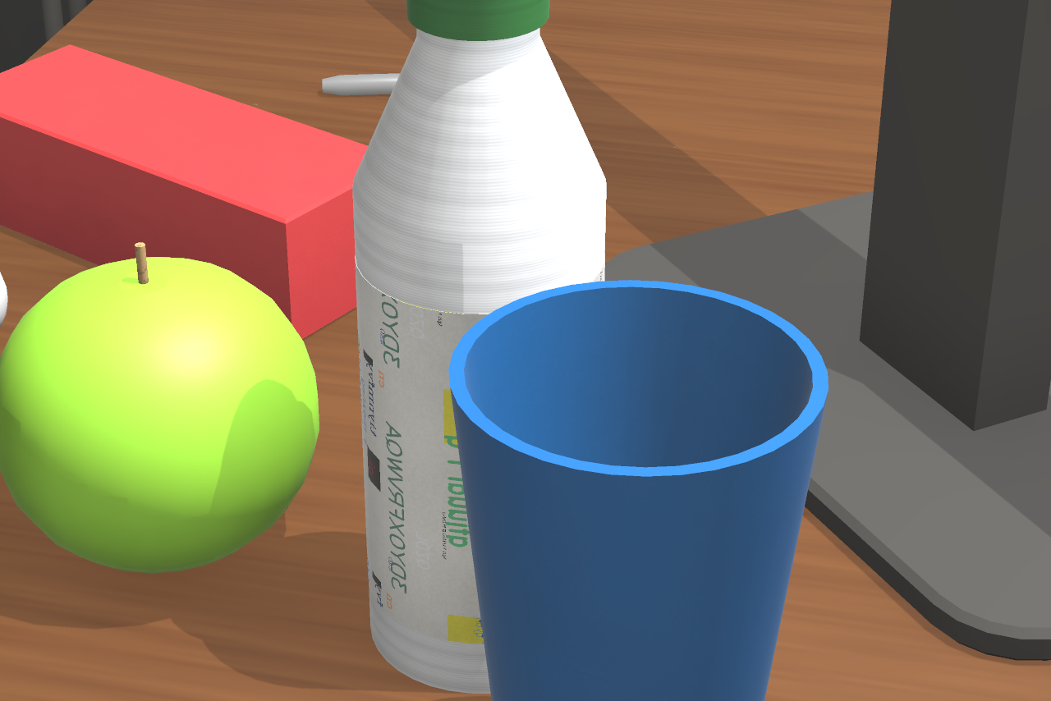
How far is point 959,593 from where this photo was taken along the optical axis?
532 mm

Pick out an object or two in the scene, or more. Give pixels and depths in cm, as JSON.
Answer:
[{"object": "bottle", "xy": [433, 263], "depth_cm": 45.7}]

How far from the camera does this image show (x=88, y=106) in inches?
27.57

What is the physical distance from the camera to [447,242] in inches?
17.86

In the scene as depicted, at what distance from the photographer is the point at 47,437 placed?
0.51 m

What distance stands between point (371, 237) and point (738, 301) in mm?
80

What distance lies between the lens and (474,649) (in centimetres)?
50.7

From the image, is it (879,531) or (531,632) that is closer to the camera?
(531,632)

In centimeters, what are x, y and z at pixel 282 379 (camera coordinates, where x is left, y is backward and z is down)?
(5.9, -53.0, 0.7)

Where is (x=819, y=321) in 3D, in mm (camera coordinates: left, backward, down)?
(-88, -647, -9)

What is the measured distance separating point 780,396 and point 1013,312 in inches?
6.37

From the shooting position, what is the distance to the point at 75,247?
699 millimetres

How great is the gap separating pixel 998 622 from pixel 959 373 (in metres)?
0.09

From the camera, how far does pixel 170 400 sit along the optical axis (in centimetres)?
51.0

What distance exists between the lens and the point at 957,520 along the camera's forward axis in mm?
559

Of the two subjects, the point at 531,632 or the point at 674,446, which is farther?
the point at 674,446

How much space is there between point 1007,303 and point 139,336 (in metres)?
0.23

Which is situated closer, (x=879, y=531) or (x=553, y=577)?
(x=553, y=577)
